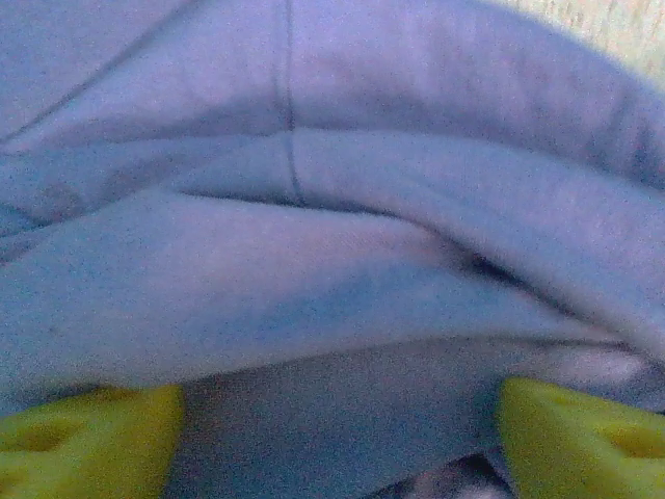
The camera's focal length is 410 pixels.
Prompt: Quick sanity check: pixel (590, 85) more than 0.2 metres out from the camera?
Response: nope

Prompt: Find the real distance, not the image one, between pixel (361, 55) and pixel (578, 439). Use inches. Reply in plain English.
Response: The 3D distance between pixel (361, 55) and pixel (578, 439) comes to 4.6 inches.

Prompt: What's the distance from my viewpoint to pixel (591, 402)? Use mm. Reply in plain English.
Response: Pixel (591, 402) sits 76 millimetres from the camera.

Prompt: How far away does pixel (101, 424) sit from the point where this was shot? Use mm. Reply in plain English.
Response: Relative to the camera, pixel (101, 424) sits at a depth of 68 millimetres.

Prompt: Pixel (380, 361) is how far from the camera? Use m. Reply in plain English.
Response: From where the picture was taken, pixel (380, 361) is about 0.095 metres away.

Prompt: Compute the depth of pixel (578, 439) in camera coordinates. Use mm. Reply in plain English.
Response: From where the picture was taken, pixel (578, 439) is about 65 millimetres away.

